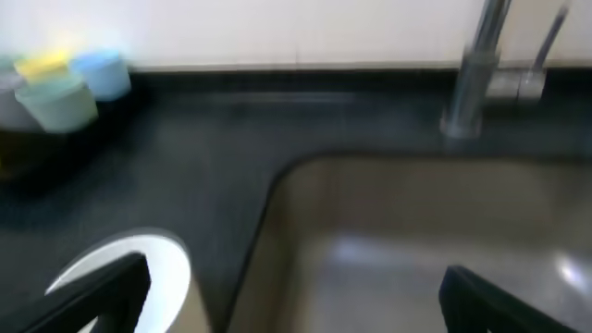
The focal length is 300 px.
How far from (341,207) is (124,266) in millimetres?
324

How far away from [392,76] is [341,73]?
0.248 ft

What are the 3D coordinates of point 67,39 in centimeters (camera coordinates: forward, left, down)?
(50.6, 38.3, -22.0)

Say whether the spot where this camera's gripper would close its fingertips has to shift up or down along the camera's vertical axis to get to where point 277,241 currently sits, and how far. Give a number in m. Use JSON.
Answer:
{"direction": "down", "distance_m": 0.049}

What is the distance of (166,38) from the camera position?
1.576 ft

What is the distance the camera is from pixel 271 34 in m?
0.45

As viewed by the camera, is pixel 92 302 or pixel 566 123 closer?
pixel 92 302

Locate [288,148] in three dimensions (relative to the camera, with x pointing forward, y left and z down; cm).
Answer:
(39.0, 0.8, -2.7)

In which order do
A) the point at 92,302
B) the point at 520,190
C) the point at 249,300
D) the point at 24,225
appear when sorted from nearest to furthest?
the point at 92,302 → the point at 249,300 → the point at 24,225 → the point at 520,190

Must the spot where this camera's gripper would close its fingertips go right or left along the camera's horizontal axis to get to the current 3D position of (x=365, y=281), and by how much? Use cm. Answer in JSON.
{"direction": "right", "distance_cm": 8.4}

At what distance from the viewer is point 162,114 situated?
19.18 inches

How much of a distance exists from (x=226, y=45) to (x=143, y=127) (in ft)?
0.59

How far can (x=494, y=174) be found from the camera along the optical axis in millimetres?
355

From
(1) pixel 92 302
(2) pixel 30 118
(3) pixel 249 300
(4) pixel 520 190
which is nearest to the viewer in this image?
(1) pixel 92 302

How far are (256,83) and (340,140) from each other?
18.5 cm

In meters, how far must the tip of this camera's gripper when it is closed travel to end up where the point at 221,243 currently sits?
0.20

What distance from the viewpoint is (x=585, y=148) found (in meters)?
0.34

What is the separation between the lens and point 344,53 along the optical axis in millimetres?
454

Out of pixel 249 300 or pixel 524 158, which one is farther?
pixel 524 158

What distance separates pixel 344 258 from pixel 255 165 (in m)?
0.16

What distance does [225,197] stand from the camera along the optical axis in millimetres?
329

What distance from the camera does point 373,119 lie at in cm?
42.7

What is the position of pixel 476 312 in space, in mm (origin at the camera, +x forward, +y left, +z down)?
(79, -48, 37)

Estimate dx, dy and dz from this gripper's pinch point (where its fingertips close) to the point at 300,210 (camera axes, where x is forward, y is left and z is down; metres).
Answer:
(0.279, -0.007, 0.020)

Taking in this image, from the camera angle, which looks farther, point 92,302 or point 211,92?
point 211,92

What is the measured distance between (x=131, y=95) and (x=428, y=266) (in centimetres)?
49.8

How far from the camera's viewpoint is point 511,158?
1.136 ft
